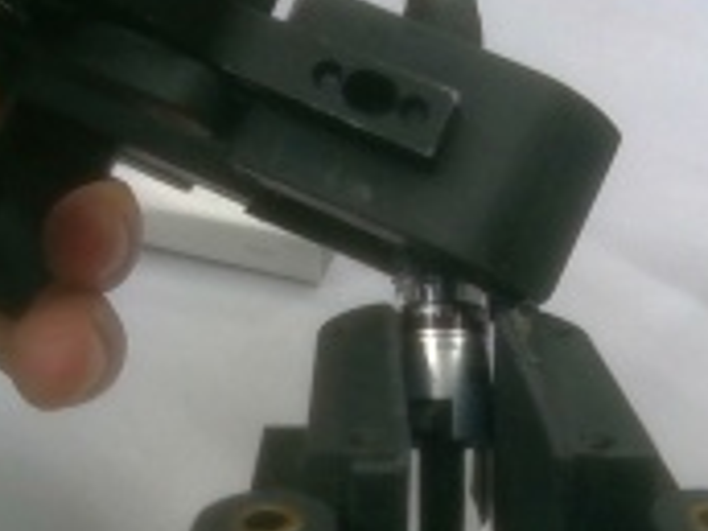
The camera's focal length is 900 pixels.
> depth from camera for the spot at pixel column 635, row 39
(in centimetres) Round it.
42 cm
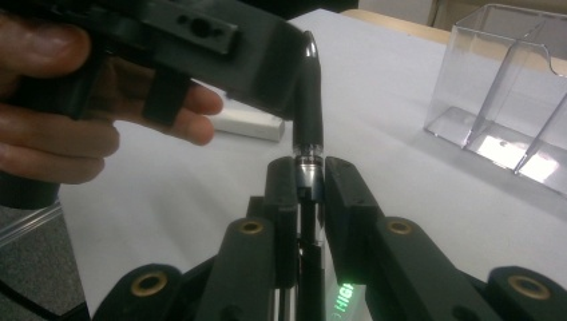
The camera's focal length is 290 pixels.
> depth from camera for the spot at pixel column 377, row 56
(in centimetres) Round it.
40 cm
